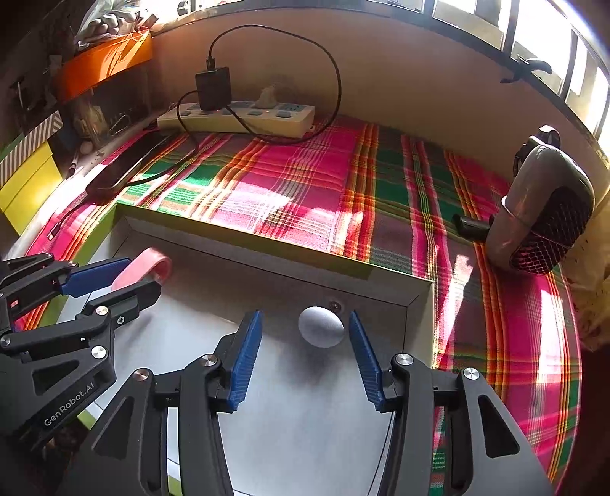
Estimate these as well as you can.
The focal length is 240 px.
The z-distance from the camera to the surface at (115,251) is 155 mm.
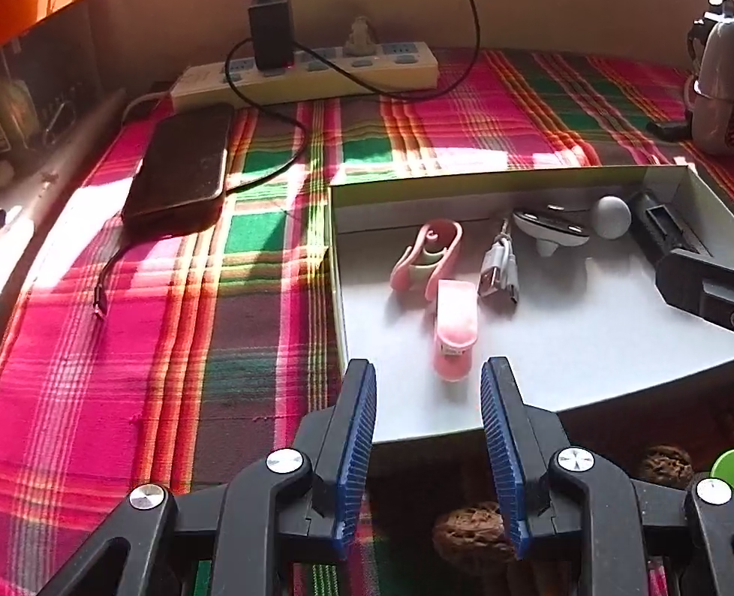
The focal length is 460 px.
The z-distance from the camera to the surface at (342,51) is 415 mm.
